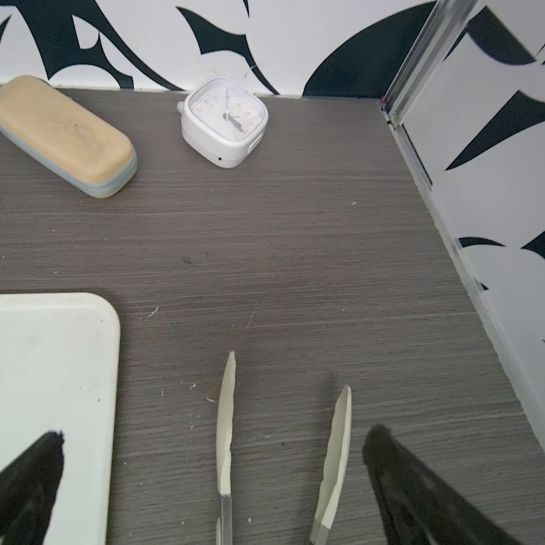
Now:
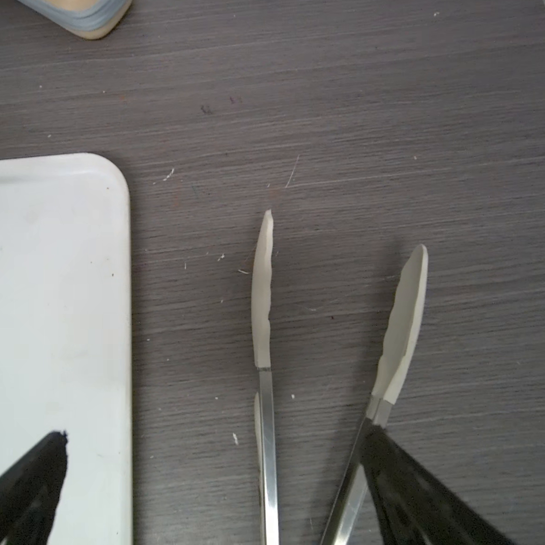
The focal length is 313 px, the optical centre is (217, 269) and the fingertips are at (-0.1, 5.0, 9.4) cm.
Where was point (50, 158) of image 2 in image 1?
[55, 294]
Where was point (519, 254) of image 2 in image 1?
[421, 392]
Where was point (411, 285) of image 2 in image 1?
[342, 416]
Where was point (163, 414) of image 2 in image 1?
[133, 540]
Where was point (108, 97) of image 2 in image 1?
[108, 244]
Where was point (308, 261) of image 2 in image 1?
[263, 392]
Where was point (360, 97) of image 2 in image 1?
[303, 259]
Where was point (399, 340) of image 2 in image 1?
[334, 466]
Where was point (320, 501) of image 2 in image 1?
out of view
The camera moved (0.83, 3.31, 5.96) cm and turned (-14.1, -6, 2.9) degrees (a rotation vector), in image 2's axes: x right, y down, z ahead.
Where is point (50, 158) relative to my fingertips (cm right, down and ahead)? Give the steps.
Match in image 1: (55, 294)
Lens distortion: small, but non-square pixels can throw off triangulation
Depth ~ 22.5 cm
Right of the camera ~ -11.9 cm
Down from the camera ~ -7.5 cm
Offset = (right, down, depth) - fingertips = (-11.9, -7.5, 22.5) - (-0.1, 5.0, 9.4) = (-11.8, -12.5, 13.1) cm
Between the fingers? no
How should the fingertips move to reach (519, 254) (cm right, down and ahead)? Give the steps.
Match in image 1: (421, 392)
Lens distortion: small
Corrected for the turn = (421, 392) rotated by (14.1, 6, -2.9) degrees = (461, 304)
Disparity in x = 461 - 519 = -58 px
Pixels from centre = 461 - 217 = 244 px
Depth = (focal length * move right - pixels from centre * move ahead) / disparity = (313 * 0.83 - 244 * 5.96) / (-58) = (259.79 - 1454.24) / (-58) = -1194.45 / (-58) = 20.6 cm
Right of the camera = (x - centre x) * depth / focal length = (519 - 217) * 20.6 / 313 = 19.9 cm
Down from the camera = (y - centre y) * depth / focal length = (254 - 269) * 20.6 / 313 = -1.0 cm
Offset = (right, down, depth) - fingertips = (19.9, -1.0, 20.6) - (-0.1, 5.0, 9.4) = (20.0, -6.0, 11.2) cm
Between the fingers? no
